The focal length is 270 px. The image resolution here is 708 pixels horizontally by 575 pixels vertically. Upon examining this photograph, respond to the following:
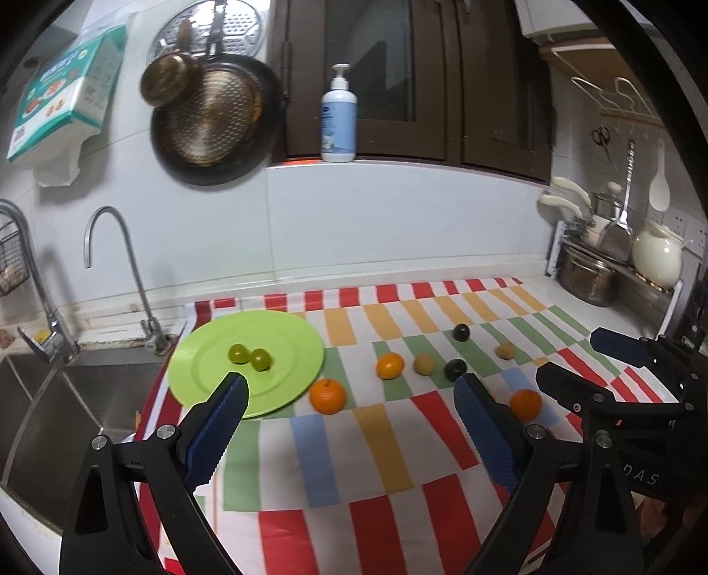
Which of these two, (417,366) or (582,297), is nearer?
(417,366)

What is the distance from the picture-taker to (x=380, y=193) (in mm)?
454

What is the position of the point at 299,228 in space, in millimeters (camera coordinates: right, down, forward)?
(-88, -124, 451)

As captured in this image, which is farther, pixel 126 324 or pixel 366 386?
pixel 126 324

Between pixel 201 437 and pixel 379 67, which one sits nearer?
pixel 201 437

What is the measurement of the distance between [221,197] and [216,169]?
5.7 cm

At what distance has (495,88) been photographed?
1.434 feet

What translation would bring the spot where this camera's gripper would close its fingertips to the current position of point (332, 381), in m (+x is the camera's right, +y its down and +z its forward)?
(-0.020, 0.052, 0.154)

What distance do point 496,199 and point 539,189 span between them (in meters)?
0.159

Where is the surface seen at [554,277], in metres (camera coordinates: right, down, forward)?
(0.581, -0.067, 0.617)

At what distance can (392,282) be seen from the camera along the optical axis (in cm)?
52.6

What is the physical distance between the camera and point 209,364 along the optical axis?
0.334m

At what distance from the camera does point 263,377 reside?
320mm

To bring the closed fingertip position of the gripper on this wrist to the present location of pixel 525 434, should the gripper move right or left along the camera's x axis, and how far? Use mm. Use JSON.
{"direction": "right", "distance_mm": 55}

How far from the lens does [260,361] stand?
1.058 feet

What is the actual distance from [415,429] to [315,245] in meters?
0.342

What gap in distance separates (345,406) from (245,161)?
1.211 feet

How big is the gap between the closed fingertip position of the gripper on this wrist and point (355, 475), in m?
0.151

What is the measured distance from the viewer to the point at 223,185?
1.248 ft

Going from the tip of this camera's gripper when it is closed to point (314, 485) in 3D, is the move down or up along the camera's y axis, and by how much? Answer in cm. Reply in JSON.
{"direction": "down", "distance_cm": 13.2}

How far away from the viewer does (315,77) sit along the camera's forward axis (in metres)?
0.377

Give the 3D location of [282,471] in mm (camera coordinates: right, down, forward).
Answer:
(-64, 161, 214)

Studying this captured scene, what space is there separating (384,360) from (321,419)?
0.343 feet

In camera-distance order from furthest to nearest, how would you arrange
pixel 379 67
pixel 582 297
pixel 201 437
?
1. pixel 582 297
2. pixel 379 67
3. pixel 201 437

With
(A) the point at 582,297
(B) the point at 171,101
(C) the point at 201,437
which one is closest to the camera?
(C) the point at 201,437

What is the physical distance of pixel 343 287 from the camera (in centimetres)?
50.5

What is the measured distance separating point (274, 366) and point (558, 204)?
2.321 ft
